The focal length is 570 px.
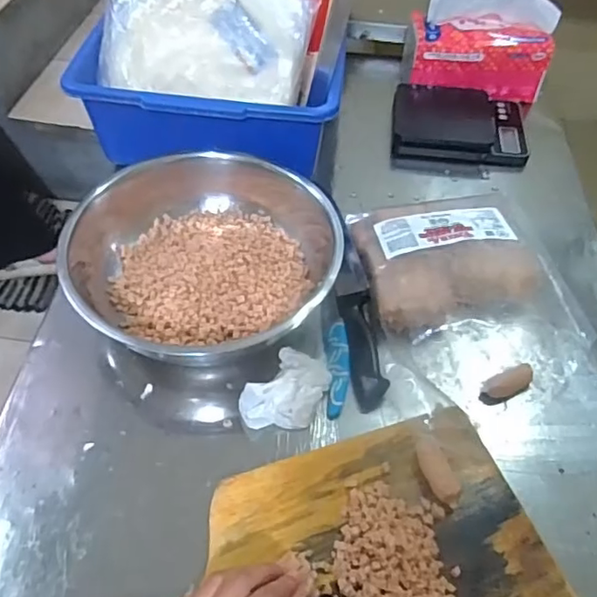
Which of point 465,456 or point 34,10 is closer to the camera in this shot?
point 465,456

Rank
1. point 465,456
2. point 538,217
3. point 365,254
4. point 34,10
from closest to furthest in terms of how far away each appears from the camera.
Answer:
point 465,456 → point 365,254 → point 538,217 → point 34,10

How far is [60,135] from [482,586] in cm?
160.5

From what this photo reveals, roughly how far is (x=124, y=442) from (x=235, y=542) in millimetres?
134

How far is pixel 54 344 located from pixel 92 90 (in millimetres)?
278

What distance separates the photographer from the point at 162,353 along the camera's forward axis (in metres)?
0.528

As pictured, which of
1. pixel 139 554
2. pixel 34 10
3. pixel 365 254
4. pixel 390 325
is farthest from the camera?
pixel 34 10

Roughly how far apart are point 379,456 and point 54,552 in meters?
0.266

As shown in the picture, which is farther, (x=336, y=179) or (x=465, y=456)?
(x=336, y=179)

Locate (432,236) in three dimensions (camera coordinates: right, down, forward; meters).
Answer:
(0.140, -0.064, 0.589)

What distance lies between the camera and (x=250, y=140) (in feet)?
2.032

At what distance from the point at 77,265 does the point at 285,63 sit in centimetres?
33.8

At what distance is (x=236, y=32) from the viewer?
2.159ft

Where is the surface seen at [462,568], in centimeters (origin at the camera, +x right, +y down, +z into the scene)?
(12.0, 19.8, 41.4)

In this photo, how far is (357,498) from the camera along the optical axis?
0.446 metres

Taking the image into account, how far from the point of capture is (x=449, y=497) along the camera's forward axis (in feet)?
1.453

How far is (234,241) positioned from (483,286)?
0.259m

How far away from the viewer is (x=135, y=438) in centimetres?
49.2

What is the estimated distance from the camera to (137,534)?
442mm

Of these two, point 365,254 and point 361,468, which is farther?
point 365,254

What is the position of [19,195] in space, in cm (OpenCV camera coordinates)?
(-74.9, -27.8, 151.7)

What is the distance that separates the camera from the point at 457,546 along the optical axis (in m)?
0.426

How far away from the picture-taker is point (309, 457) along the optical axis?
47.8 centimetres
